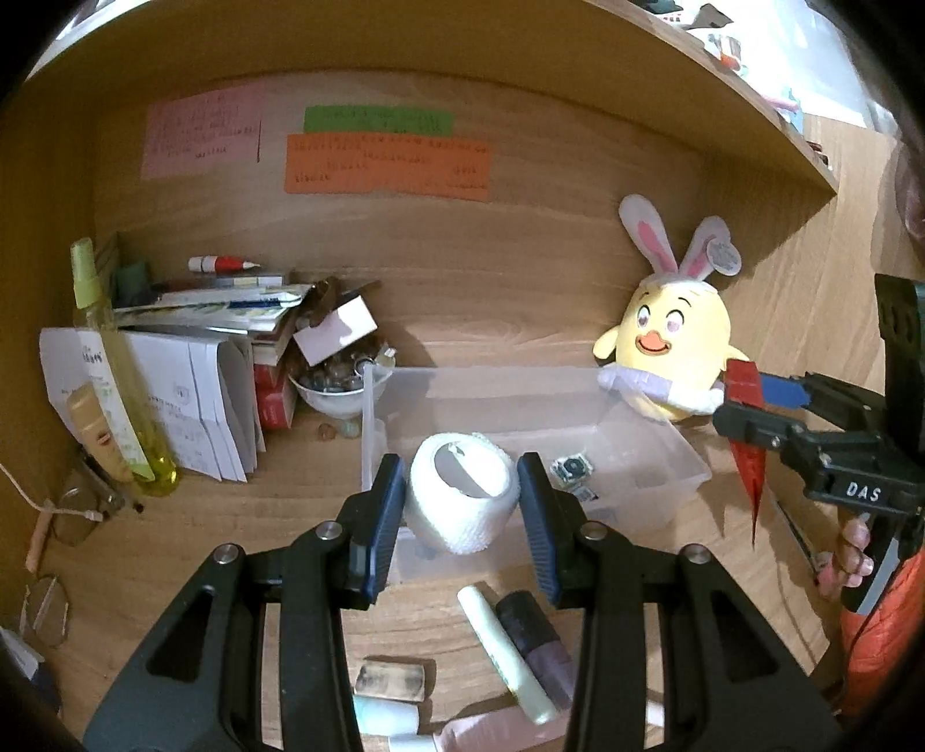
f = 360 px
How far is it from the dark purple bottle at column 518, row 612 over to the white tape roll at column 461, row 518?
5.0 in.
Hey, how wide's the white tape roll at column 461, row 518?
1.4 in.
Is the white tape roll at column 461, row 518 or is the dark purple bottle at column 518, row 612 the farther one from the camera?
The dark purple bottle.
